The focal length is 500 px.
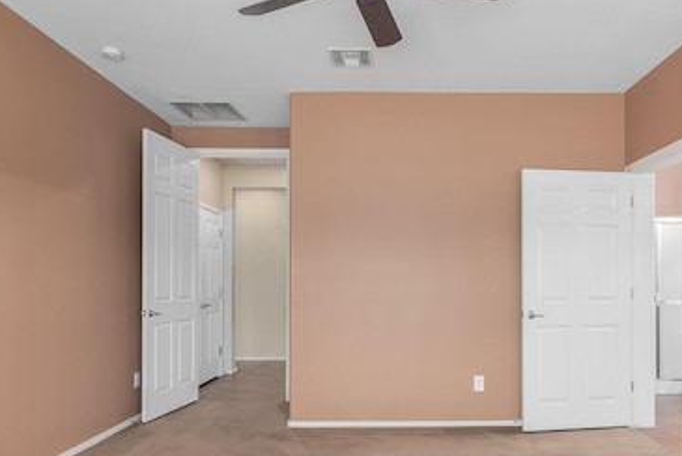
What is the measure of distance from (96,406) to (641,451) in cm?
391

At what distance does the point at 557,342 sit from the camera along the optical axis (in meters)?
3.67

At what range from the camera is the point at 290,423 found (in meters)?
3.92

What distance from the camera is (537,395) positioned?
11.9 feet

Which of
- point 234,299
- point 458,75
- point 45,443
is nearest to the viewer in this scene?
point 45,443

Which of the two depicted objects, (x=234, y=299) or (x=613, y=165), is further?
(x=234, y=299)

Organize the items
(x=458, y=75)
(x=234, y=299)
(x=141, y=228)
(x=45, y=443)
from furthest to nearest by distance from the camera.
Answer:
1. (x=234, y=299)
2. (x=141, y=228)
3. (x=458, y=75)
4. (x=45, y=443)

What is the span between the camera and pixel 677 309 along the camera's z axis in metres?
4.76

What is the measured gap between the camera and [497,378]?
3.82 m

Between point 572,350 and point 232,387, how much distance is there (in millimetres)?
3612

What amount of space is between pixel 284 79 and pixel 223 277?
3.23m

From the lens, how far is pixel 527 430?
357 centimetres

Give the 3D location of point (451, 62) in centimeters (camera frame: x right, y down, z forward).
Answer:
(80, -114, 361)

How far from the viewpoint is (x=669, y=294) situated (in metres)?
4.81

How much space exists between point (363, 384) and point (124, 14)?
294 centimetres

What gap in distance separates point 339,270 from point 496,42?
78.6 inches

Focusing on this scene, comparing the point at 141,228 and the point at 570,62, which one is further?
the point at 141,228

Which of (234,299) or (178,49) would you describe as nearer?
(178,49)

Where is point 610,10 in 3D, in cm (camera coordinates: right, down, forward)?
(156, -123, 288)

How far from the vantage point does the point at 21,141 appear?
127 inches

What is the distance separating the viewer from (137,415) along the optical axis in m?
4.23

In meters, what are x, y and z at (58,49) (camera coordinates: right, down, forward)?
(-1.80, -1.12, 3.64)

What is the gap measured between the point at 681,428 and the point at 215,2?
4.40 m
